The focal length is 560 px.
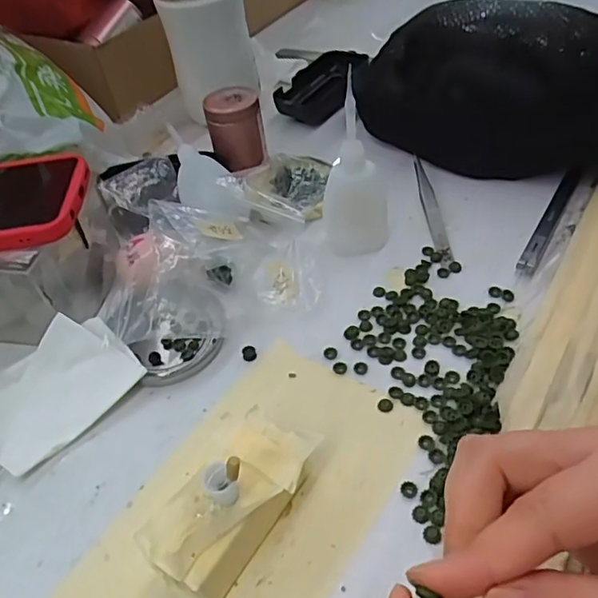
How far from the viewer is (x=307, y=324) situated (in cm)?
35.6

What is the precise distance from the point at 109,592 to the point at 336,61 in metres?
0.511

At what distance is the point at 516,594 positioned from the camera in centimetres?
16.3

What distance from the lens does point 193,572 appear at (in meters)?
0.231

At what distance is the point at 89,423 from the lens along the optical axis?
32.3cm

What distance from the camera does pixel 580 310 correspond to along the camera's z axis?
337mm

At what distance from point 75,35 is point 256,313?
0.371 m

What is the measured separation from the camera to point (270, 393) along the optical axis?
1.075 feet

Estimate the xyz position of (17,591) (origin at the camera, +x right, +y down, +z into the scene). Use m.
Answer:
(-0.133, 0.138, 0.266)

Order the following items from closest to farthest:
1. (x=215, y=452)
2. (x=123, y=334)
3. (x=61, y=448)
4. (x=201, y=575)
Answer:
(x=201, y=575) → (x=215, y=452) → (x=61, y=448) → (x=123, y=334)

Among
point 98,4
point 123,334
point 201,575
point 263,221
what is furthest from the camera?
point 98,4

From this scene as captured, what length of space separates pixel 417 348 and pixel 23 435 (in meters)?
0.233

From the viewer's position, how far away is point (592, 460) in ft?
0.593

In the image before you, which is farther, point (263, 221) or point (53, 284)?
point (263, 221)

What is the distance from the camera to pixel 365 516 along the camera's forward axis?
0.893ft

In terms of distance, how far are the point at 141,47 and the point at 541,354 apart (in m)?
0.465

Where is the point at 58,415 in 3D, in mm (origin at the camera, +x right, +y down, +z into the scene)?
(-139, 67, 326)

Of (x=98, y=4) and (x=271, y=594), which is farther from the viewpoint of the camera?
(x=98, y=4)

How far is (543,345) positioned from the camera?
1.066ft

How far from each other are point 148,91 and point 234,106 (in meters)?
0.184

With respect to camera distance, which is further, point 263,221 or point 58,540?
point 263,221

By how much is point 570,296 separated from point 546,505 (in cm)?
21.0

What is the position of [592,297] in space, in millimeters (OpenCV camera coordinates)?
(179, -1, 344)
